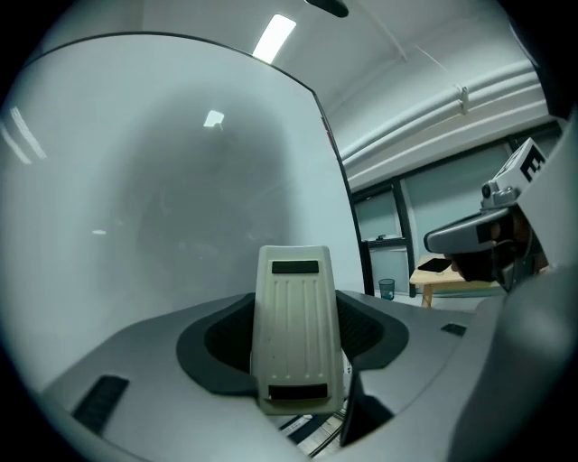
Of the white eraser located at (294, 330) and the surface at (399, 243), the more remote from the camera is the surface at (399, 243).
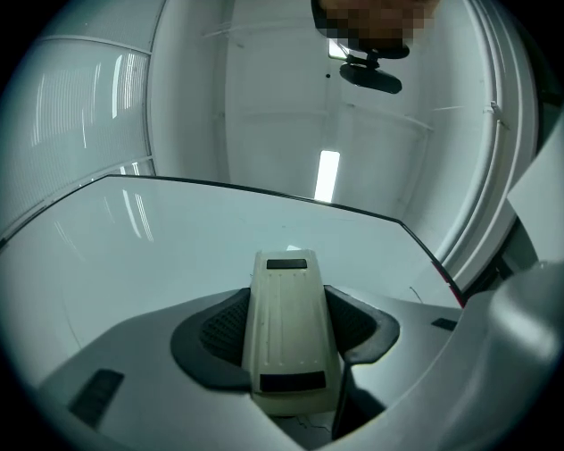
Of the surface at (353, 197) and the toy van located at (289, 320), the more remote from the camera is the surface at (353, 197).
